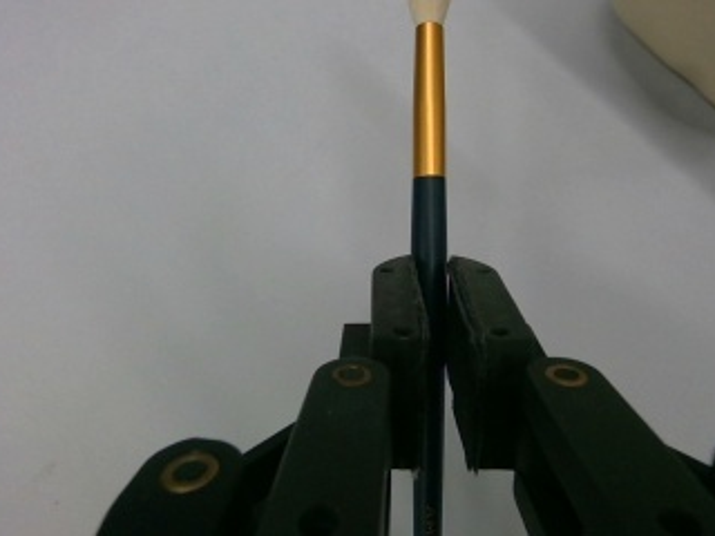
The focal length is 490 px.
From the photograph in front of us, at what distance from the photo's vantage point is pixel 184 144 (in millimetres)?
173

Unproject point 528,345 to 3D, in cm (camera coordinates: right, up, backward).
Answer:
(2.5, -1.1, -7.0)

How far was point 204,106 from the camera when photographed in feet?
0.574

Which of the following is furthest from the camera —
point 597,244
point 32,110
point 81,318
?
point 32,110

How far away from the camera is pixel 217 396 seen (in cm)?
15.3

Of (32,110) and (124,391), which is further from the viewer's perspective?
(32,110)

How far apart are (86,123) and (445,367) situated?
0.532 feet

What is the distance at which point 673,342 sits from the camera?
0.134m

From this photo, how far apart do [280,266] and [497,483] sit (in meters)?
0.091

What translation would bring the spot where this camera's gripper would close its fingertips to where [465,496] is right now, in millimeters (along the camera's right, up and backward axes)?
(14, -58, -22)

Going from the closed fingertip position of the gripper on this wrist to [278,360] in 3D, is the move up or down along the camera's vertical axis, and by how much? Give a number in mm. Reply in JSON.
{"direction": "down", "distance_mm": 22}

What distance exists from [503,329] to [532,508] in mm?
25

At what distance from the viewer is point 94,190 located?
0.572 ft

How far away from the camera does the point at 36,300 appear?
0.554 feet

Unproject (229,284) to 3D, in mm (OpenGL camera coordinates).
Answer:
(-41, -5, -159)

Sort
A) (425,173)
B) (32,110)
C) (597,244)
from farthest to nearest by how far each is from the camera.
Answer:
(32,110)
(597,244)
(425,173)

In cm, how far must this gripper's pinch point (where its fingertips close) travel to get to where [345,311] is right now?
4.5

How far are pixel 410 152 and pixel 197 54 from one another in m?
0.087

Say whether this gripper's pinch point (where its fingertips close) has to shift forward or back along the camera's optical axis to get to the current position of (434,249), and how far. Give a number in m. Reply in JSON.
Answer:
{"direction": "back", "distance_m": 0.023}

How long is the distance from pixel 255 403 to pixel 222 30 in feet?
0.437

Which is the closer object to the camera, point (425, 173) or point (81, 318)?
point (425, 173)

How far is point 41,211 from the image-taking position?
0.176 m

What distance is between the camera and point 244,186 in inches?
6.53

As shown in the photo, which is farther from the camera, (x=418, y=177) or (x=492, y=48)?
(x=492, y=48)

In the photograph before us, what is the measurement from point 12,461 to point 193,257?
0.083 metres

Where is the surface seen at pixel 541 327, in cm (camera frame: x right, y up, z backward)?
(5.5, -1.8, -14.1)

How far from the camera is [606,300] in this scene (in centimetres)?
14.0
